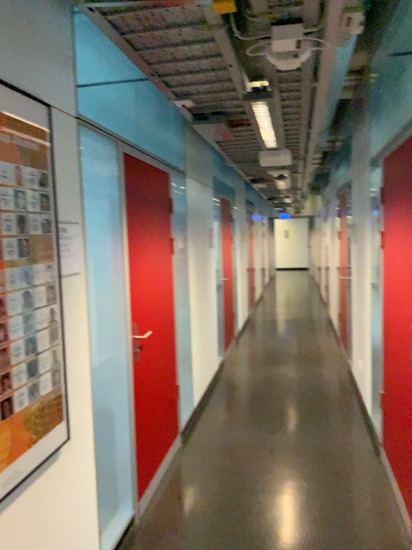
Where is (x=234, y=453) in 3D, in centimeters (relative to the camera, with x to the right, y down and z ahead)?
(21, 137, 343)

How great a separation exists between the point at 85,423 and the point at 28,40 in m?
1.54

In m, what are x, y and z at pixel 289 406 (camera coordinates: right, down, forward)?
(0.80, 1.29, 4.34)

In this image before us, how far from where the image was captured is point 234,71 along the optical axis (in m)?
1.92

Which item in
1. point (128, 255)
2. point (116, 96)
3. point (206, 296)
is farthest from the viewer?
point (206, 296)

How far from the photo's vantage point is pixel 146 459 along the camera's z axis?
285 centimetres

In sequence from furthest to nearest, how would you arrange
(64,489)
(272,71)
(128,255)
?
(128,255) → (272,71) → (64,489)

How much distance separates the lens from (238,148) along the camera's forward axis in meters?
3.75

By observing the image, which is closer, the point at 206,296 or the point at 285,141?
the point at 285,141

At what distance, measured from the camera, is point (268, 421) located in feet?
13.1

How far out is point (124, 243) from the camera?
2.53m

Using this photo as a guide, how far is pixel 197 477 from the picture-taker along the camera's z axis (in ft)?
10.2

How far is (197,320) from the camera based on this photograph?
4.34m

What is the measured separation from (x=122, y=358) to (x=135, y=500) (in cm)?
87

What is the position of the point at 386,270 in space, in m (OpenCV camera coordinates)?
(1.12, 0.01, 2.85)

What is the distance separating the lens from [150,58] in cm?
179

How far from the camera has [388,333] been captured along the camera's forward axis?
111 inches

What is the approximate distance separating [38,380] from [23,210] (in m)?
0.59

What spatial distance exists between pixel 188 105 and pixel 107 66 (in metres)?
1.97

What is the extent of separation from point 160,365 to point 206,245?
1840mm

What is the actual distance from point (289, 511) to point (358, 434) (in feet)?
4.03

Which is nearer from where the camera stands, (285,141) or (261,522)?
(261,522)

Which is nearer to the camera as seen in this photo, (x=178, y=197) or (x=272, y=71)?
(x=272, y=71)
